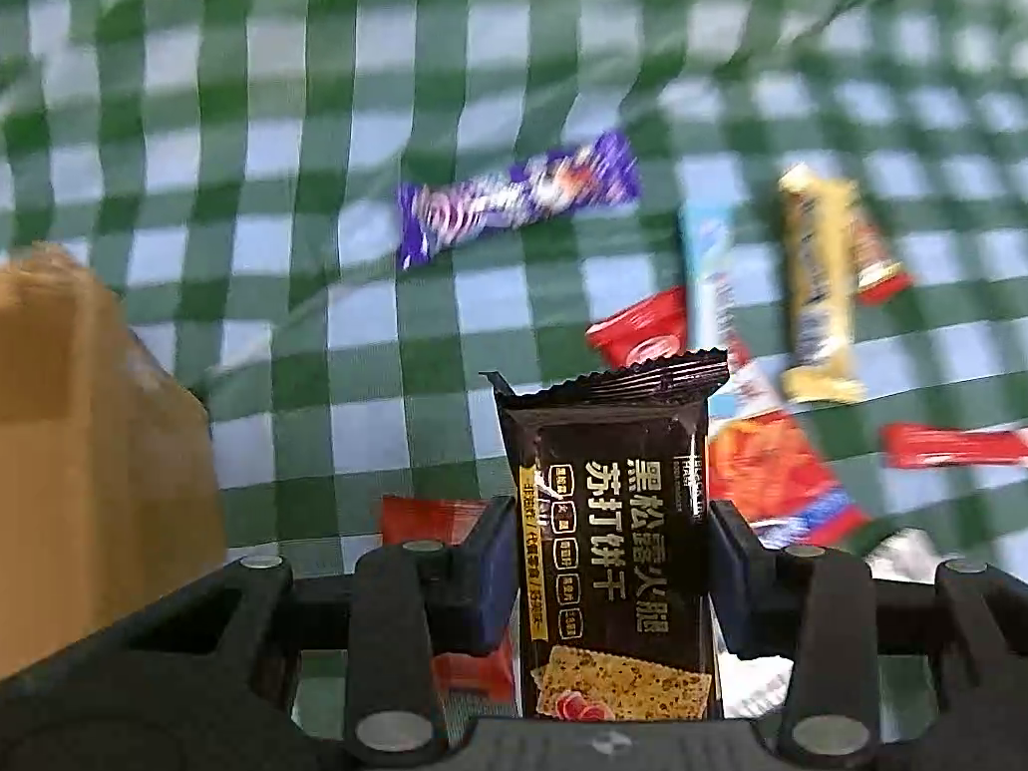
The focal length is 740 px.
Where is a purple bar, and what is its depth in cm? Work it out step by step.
Pixel: (519, 198)
Endpoints: (401, 228), (636, 160)
Apparent size = sqrt((636 - 401)**2 + (228 - 160)**2) = 245 px
True size ~ 11.7 cm
Distance = focal length * true size / apparent size = 740 * 11.7 / 245 = 35.3 cm
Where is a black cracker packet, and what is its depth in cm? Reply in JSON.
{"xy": [614, 518], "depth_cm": 14.3}
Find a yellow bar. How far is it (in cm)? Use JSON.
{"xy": [819, 288], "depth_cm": 33.3}
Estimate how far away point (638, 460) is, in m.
0.14
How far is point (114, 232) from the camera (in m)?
0.31
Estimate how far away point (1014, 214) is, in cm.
40.4
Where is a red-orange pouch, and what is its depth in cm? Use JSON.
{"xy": [769, 468], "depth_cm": 30.8}
